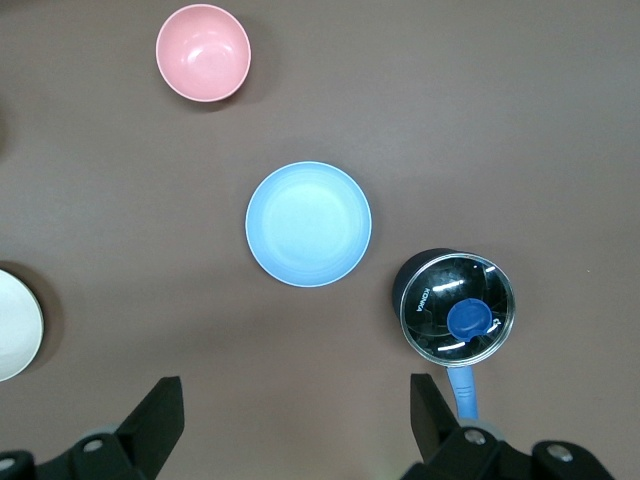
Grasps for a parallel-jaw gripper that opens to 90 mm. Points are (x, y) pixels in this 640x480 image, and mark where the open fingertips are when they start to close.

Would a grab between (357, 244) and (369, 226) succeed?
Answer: No

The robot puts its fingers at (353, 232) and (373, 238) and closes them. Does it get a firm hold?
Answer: Yes

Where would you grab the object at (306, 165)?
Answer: [[315, 185], [317, 152]]

